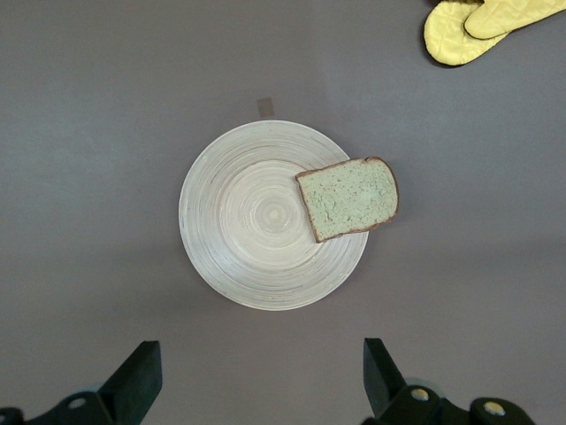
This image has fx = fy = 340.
how far left or right do the fingers have to go to be in line with the bread near (350,197)
In centimeters, please. Digits only. Count right as positive. 10.8
Does reaching the plate near (246,232) mean moving the hand left or right? left
Give the depth of the plate near (246,232) relative to the camera. In centimeters, please. Digits only. 57.3
how far do I still have to push forward to be even with the bread near (350,197)
In centimeters, please. Digits only. 36.1
you need to point at the bread near (350,197) - up or down in your camera picture? up
